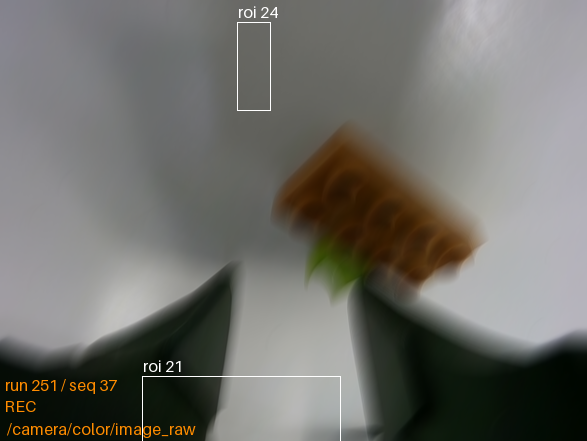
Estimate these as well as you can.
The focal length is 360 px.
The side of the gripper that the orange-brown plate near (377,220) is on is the right.
